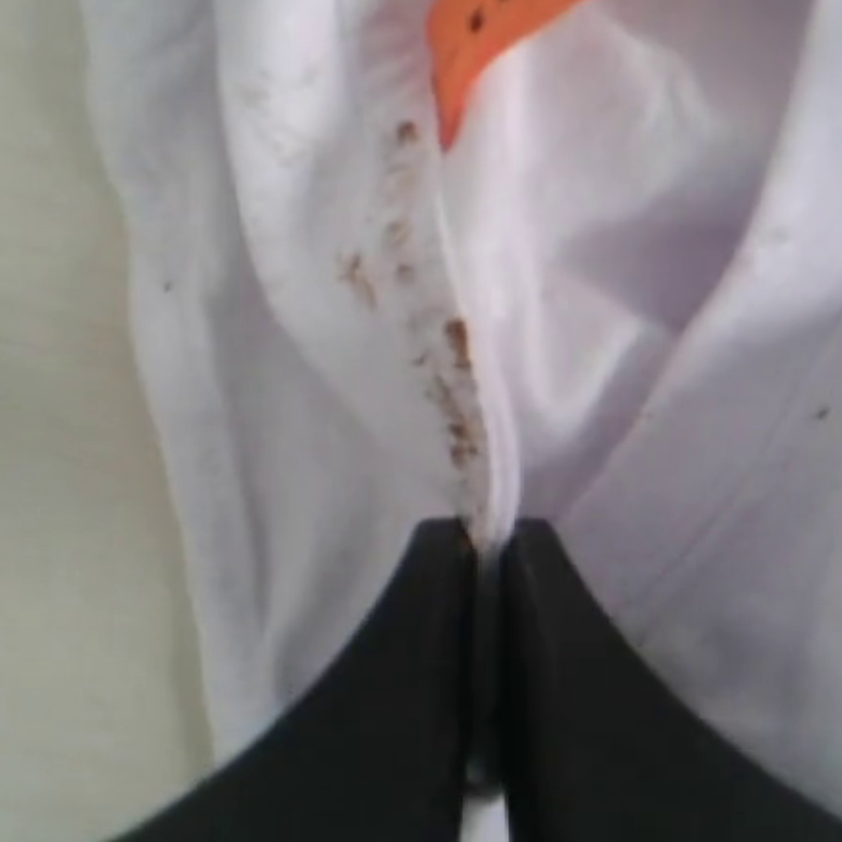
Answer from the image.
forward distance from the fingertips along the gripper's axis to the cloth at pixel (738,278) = 3.2 cm
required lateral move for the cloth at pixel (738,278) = right
